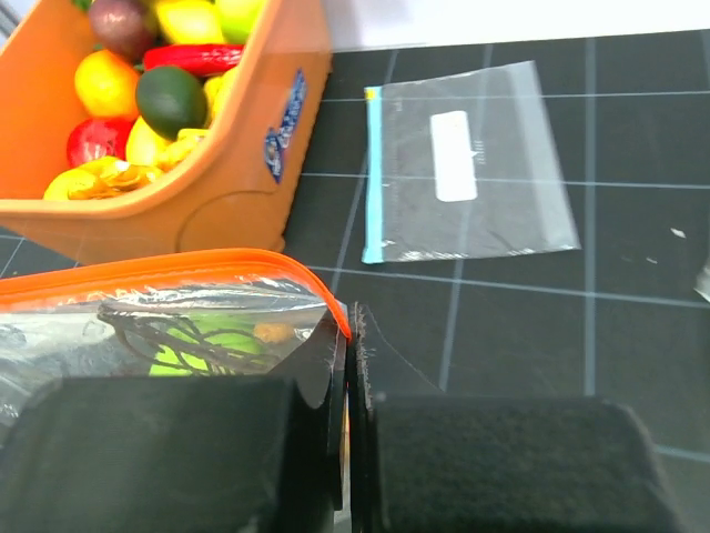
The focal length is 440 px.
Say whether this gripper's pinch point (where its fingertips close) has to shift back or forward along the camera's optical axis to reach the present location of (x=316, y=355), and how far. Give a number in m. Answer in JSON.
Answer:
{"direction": "back", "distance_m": 0.052}

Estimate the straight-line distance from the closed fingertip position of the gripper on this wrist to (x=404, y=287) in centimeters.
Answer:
23.7

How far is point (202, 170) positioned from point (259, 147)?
0.250 ft

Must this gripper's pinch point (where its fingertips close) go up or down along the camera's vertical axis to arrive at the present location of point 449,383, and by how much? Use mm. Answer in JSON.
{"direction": "down", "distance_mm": 73}

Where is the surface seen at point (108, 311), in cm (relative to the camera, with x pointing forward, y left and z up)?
(17.1, 9.9, -1.8)

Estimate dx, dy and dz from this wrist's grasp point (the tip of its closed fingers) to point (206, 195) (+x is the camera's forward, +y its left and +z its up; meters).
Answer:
(0.153, 0.102, 0.067)

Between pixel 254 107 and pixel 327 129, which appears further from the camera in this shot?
pixel 327 129

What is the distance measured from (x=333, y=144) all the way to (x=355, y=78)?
0.101 metres

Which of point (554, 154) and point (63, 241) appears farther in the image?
point (554, 154)

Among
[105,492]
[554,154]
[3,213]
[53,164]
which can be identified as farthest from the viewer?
[53,164]

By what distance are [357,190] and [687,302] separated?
0.960 ft

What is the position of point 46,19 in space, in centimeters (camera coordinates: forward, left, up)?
(43.0, 31.0, 24.6)

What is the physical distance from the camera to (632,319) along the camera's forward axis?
326 millimetres

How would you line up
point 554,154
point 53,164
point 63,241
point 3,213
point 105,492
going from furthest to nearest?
point 53,164, point 554,154, point 63,241, point 3,213, point 105,492

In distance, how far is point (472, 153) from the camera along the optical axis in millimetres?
427

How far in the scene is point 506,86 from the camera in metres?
0.454

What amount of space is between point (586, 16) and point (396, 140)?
0.800 feet

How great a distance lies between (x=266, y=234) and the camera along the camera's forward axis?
0.384 m

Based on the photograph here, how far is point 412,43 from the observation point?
0.525 meters

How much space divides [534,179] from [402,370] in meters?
0.358

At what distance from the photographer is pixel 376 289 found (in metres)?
0.387

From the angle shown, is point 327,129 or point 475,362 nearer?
point 475,362

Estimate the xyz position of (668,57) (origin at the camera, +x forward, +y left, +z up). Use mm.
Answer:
(425, -308, 206)

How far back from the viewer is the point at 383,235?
1.326 feet

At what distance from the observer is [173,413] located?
0.033m

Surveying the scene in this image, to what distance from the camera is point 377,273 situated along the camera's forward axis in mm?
394

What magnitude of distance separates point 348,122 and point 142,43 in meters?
0.217
